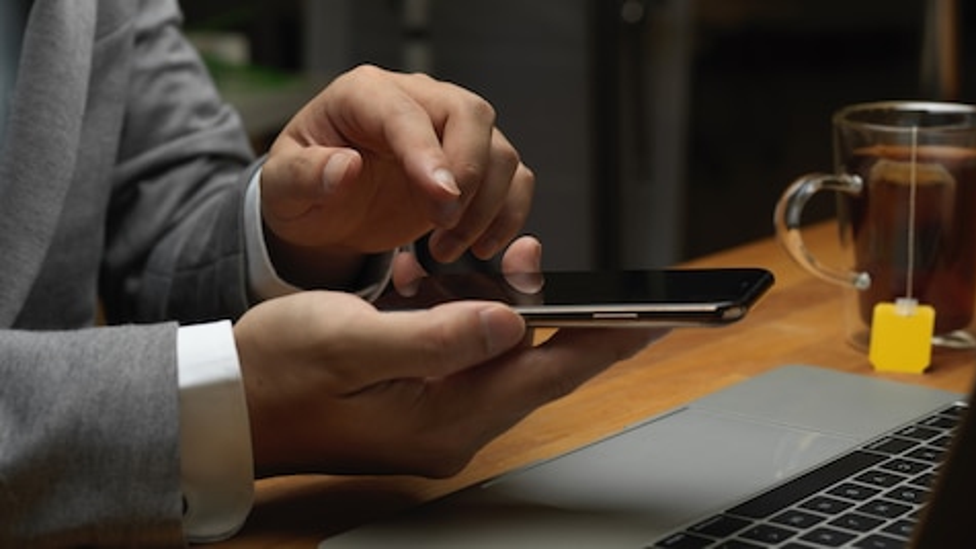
* **the black smartphone max extent:** 5.6 inches
* **the black smartphone distance from viewpoint:** 38.2 inches
* **more distant of the glass mug / the white shirt cuff at pixel <214, 433>:** the glass mug
